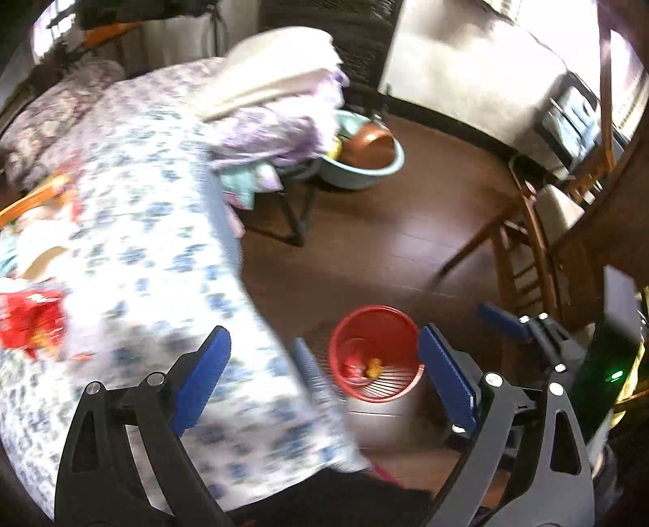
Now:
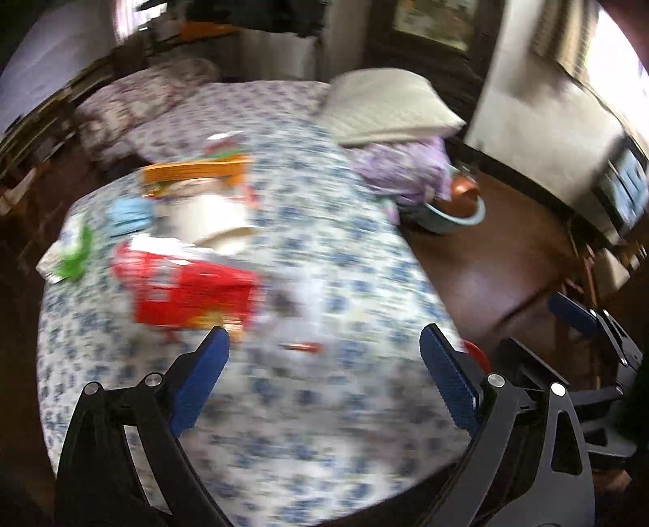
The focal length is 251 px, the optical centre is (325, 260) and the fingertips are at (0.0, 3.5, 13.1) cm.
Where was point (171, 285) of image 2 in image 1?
[6, 315]
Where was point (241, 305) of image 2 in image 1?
[52, 321]
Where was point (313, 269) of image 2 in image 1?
[107, 274]
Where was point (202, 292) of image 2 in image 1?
[25, 316]
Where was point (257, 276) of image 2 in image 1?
[57, 293]
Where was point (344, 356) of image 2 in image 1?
[116, 364]
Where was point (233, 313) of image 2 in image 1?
[49, 329]
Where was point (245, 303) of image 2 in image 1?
[54, 319]
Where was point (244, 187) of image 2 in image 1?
[72, 202]
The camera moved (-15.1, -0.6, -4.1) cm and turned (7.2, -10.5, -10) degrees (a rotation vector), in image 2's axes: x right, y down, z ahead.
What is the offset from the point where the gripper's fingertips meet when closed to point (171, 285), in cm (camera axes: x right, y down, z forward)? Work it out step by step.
Match in image 1: (6, 315)
Lens distortion: too large to triangulate
Depth by eye: about 14.7 cm
Right of the camera: about -10.4 cm
Down from the camera: about 1.7 cm
Offset = (right, down, depth) - fingertips = (-10.4, 1.7, 14.7) - (0.0, 3.5, 13.1) = (-10.4, -1.8, 1.6) cm
Between the fingers? no
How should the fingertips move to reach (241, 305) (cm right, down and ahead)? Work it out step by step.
Match in image 1: (52, 321)
Lens distortion: too large to triangulate
Depth by eye: about 17.9 cm
Right of the camera: about -6.3 cm
Down from the camera: about 3.4 cm
Offset = (right, down, depth) - fingertips = (-6.3, 3.4, 17.9) - (0.0, 3.5, 13.1) = (-6.3, -0.1, 4.8) cm
Between the fingers? no
